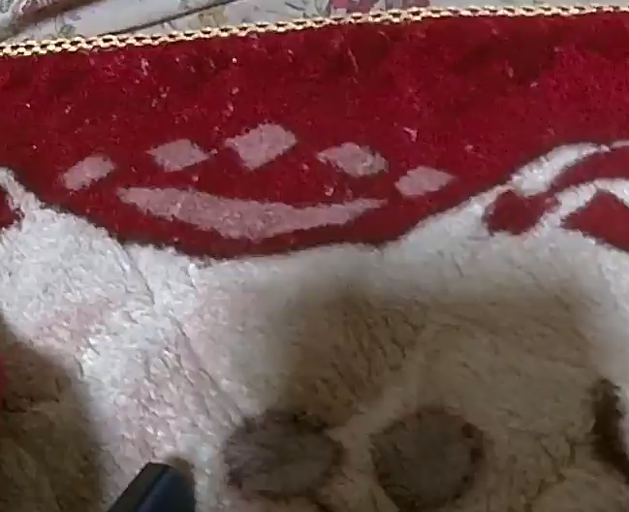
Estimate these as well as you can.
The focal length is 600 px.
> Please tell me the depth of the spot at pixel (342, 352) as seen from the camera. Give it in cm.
13.4 cm
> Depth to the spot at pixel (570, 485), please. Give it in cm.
9.9 cm
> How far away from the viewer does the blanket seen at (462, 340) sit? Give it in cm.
13.2 cm
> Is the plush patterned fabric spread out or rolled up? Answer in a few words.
Spread out
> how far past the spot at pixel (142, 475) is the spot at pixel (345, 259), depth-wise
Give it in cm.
5.7 cm
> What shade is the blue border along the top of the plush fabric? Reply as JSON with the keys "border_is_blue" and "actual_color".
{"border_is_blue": false, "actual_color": "deep red"}
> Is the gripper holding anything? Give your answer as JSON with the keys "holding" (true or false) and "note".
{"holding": false, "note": "Only a dark tip shows at the bottom edge, with nothing seen in its grip."}
